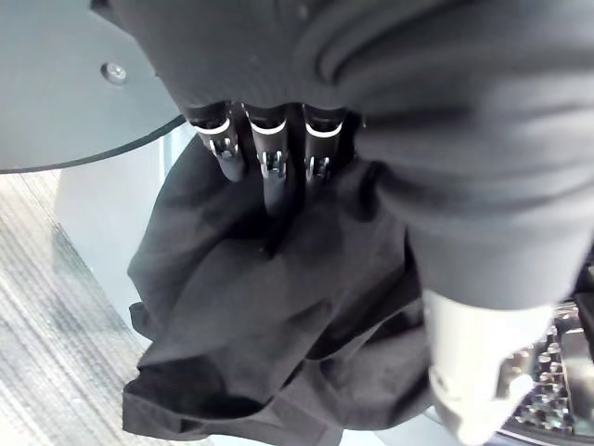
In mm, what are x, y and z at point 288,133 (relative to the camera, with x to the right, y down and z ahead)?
(-6, -46, 125)

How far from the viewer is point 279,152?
0.391 ft

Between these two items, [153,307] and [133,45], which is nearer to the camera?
[133,45]

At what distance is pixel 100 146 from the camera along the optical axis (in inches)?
6.15

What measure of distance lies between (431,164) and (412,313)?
141mm

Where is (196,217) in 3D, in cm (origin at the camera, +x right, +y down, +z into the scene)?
(-5.2, -1.1, 14.1)

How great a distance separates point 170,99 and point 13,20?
5.8cm

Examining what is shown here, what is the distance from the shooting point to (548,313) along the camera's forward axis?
6.4 cm

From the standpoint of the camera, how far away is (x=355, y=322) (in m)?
0.154

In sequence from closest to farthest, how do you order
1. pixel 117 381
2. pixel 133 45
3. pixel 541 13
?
pixel 541 13 → pixel 133 45 → pixel 117 381

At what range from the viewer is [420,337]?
7.16 inches

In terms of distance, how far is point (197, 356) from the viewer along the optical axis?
157 mm

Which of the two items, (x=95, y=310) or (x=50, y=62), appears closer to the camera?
(x=50, y=62)

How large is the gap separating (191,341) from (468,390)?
0.124 m

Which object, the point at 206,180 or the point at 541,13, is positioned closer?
the point at 541,13

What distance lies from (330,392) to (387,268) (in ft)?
0.280

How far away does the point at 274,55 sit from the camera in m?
0.061

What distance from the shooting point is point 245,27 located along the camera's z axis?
0.056 meters

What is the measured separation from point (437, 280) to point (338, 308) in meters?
0.085

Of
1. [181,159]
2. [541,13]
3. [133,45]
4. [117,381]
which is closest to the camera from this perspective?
[541,13]

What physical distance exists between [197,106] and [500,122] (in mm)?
77

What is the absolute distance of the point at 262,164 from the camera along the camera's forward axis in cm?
12.7

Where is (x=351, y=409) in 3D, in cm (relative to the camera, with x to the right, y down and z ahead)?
(3.0, 10.6, 18.3)
